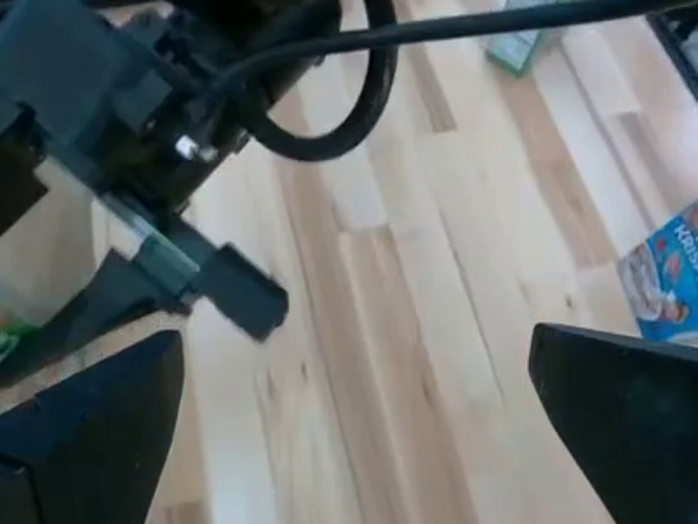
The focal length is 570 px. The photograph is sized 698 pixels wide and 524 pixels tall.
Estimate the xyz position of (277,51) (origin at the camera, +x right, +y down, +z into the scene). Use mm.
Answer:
(-26, -75, 198)

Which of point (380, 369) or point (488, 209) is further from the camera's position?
point (488, 209)

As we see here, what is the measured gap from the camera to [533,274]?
1.549 feet

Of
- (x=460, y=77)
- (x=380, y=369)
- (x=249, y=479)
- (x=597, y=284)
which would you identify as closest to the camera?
(x=249, y=479)

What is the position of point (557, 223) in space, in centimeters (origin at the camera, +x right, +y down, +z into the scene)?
(17.6, -3.3, 49.4)

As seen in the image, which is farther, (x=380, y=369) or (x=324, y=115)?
(x=324, y=115)

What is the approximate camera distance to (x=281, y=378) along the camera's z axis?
1.370ft

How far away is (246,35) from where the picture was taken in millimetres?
213

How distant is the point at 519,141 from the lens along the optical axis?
1.727 feet

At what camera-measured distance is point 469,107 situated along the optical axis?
538 millimetres

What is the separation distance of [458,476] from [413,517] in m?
0.043

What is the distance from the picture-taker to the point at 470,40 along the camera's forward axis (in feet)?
1.882

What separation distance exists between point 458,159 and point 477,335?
0.534 feet

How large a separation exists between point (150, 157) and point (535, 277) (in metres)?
0.354

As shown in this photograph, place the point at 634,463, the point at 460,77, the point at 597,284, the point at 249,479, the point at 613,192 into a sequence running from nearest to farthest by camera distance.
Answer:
the point at 634,463 → the point at 249,479 → the point at 597,284 → the point at 613,192 → the point at 460,77

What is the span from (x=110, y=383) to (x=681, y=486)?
3.01 inches

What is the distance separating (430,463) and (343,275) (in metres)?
0.154

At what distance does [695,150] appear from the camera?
1.768 feet

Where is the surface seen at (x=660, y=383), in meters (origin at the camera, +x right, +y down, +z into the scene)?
(0.041, 0.016, 0.077)

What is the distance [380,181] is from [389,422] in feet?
0.668

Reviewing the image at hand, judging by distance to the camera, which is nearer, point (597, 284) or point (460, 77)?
point (597, 284)

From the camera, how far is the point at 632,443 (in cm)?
8.2

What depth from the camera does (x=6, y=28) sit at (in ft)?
0.503
